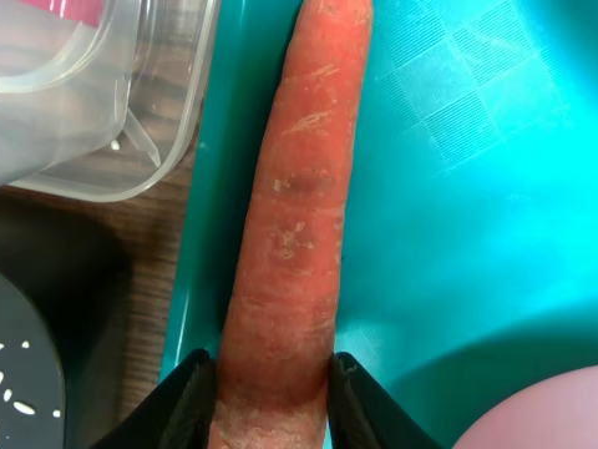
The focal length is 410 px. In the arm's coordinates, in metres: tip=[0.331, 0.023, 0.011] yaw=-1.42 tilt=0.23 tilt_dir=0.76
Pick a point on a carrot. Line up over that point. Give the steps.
Carrot: at (278, 337)
Where the gripper would land: (268, 368)
Error right in the image ≈ 0.003 m
Error up in the image ≈ 0.015 m
Image right, in the arm's axes = (cos(yaw), sin(yaw)) = (cos(-1.42), sin(-1.42)) = (0.150, -0.989)
Image up, in the arm's axes = (-sin(yaw), cos(yaw)) = (0.989, 0.150)
Move = error right * image right + error up * image up = 0.003 * (0.150, -0.989) + 0.015 * (0.989, 0.150) = (0.015, -0.001) m
Target = tip + move = (0.331, 0.023) + (0.015, -0.001) = (0.346, 0.022) m
Length of the move = sqrt(0.015^2 + (-0.001)^2) = 0.015 m
Lined up to begin with (within 0.02 m)? 0.015 < 0.02, so yes
